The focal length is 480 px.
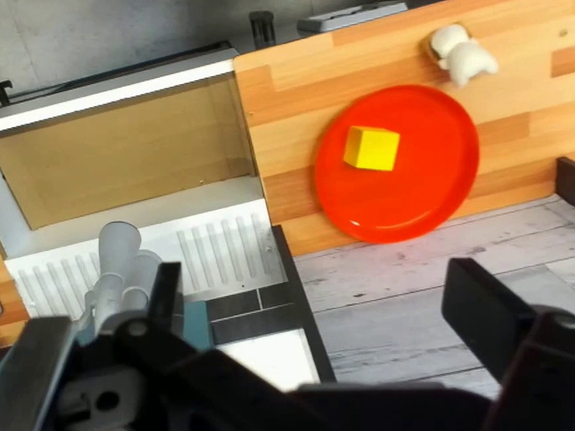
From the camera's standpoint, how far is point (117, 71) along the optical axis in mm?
933

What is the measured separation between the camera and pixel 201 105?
0.60m

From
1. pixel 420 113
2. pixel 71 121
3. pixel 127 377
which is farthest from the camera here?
pixel 71 121

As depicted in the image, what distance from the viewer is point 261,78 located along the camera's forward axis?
20.02 inches

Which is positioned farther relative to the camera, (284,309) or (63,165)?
(63,165)

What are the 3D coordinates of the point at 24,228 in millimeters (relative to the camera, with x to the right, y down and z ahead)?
(-349, 17, 608)

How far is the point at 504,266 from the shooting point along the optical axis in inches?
19.70

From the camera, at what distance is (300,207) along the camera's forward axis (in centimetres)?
56.6

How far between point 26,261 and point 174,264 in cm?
49.0

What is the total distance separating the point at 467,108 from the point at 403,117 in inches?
2.73

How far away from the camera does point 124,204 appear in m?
0.64

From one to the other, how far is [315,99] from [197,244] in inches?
8.31

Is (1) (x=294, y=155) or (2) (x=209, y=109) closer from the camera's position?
(1) (x=294, y=155)

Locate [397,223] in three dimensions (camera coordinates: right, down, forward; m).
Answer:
(0.126, 0.009, 0.579)

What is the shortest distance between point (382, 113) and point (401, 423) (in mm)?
470

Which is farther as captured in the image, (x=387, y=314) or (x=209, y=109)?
(x=209, y=109)

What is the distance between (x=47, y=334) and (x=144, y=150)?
53.8 cm

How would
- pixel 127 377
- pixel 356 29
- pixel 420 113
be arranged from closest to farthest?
pixel 127 377
pixel 356 29
pixel 420 113

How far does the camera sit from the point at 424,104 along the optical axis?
20.90 inches

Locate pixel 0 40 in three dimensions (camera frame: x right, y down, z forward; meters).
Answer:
(-0.591, -0.363, 0.950)

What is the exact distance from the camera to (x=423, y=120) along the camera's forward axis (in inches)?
21.15

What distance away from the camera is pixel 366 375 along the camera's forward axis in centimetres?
39.9

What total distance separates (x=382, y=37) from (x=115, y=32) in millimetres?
679
